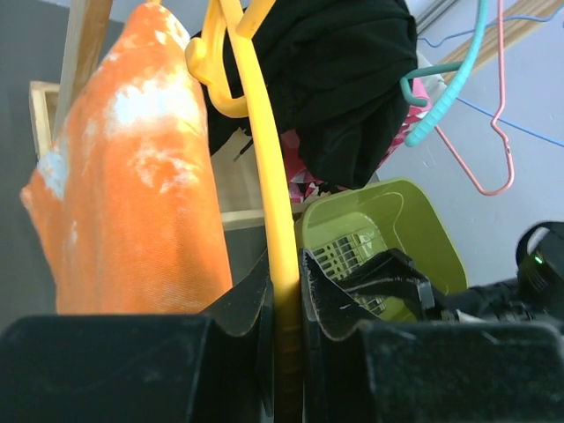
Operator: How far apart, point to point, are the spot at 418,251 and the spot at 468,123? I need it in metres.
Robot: 0.336 m
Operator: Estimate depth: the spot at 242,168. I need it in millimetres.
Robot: 683 mm
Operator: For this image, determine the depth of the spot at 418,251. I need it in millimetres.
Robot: 769 mm
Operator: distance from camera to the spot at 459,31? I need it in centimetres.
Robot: 82.4 cm
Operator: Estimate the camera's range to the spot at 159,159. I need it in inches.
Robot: 6.9 in
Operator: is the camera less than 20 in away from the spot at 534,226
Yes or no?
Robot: yes
